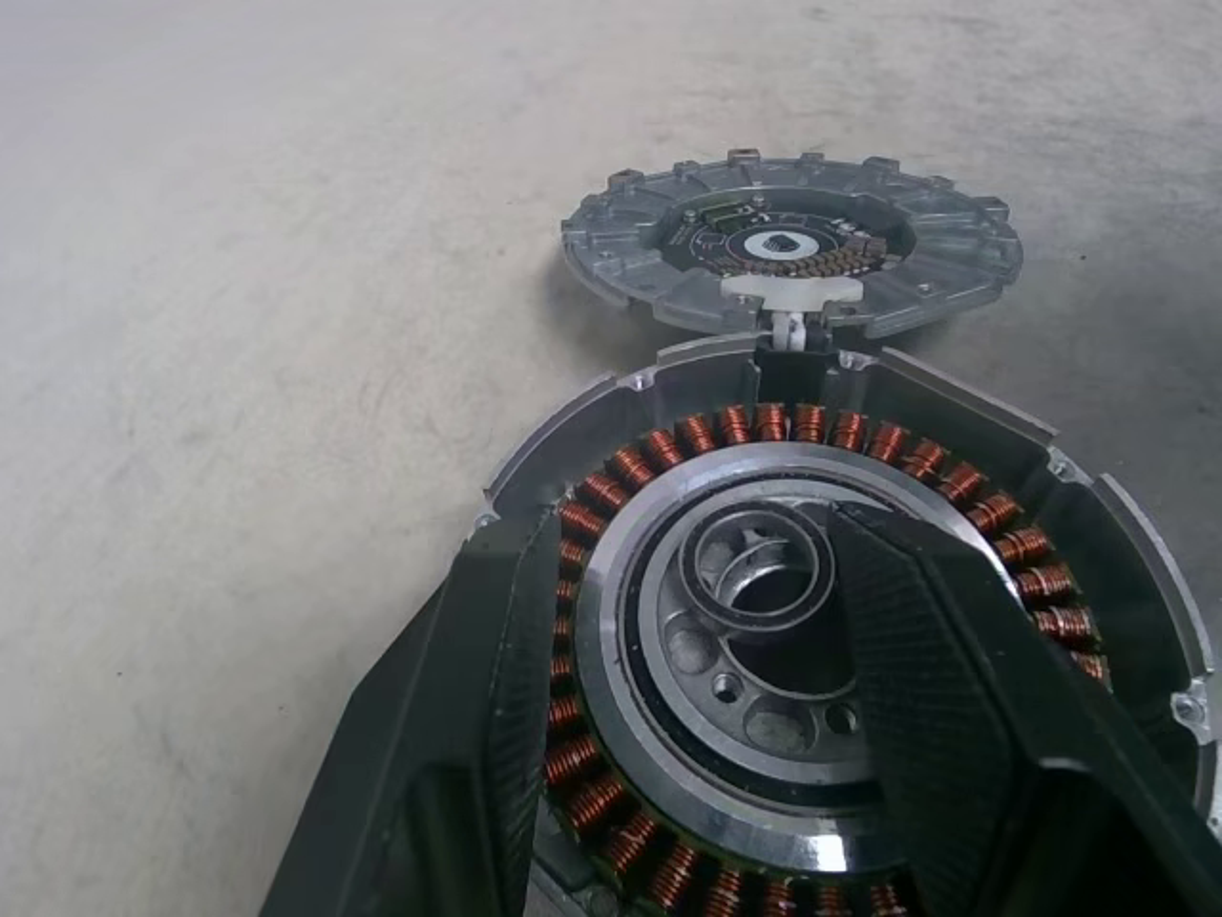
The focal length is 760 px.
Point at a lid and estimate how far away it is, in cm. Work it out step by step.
Pixel: (745, 243)
Endpoints: (561, 236), (1020, 265)
Apparent span = sqrt((1020 - 561)^2 + (265 - 236)^2) = 460 px
Real span: about 8.6 cm
Distance = focal length * real span / apparent span = 760 * 8.6 / 460 = 14.2 cm
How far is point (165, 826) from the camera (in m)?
0.107
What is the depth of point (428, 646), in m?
0.068
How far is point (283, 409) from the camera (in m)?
0.157
